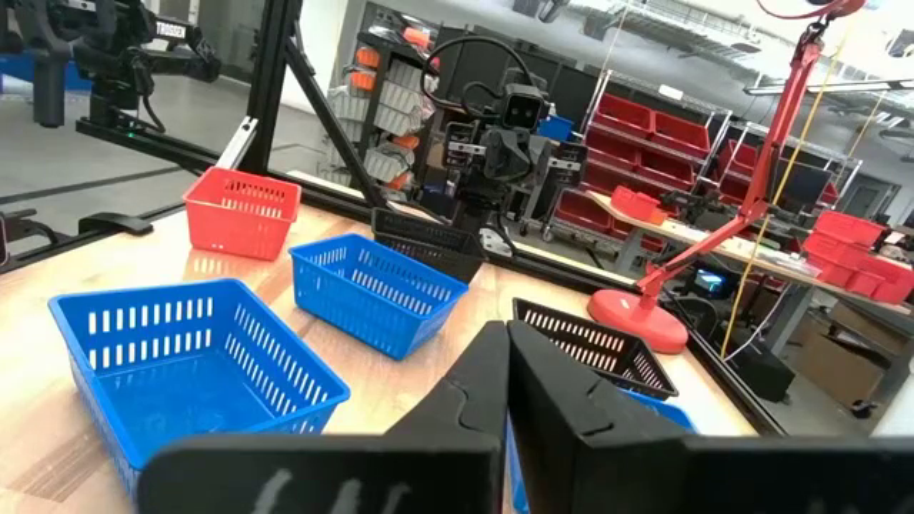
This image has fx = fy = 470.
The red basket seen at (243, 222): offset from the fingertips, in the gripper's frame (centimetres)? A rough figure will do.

24 left / 8 down / 37 forward

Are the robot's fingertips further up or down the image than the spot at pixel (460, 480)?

Up

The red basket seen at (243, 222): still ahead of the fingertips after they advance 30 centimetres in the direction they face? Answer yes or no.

Yes

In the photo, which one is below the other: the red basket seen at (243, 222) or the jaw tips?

The jaw tips

